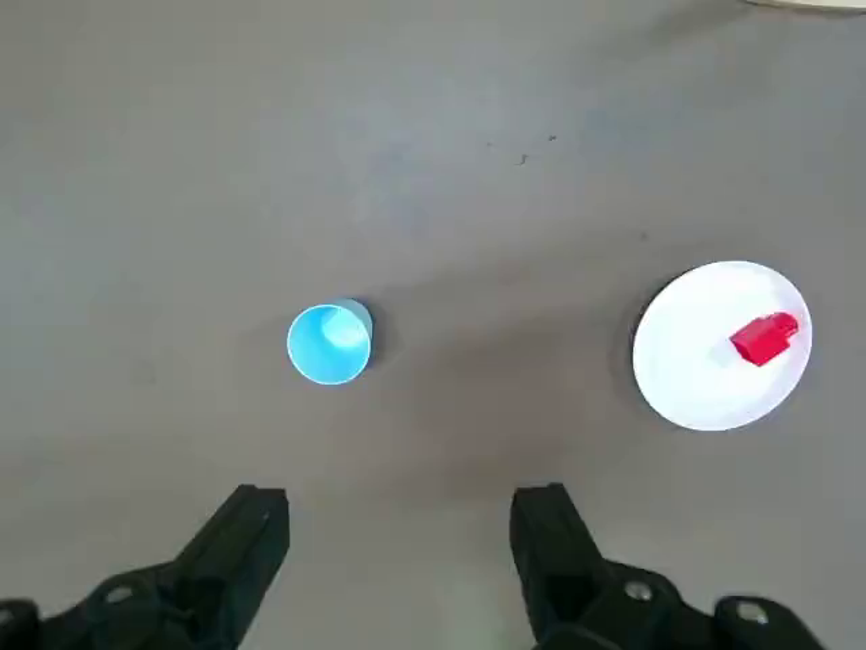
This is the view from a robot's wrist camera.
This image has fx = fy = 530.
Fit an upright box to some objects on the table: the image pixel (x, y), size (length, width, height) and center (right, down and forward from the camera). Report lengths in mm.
- blue cup: [330, 344], [85, 79, 57], [-95, 15, 532] mm

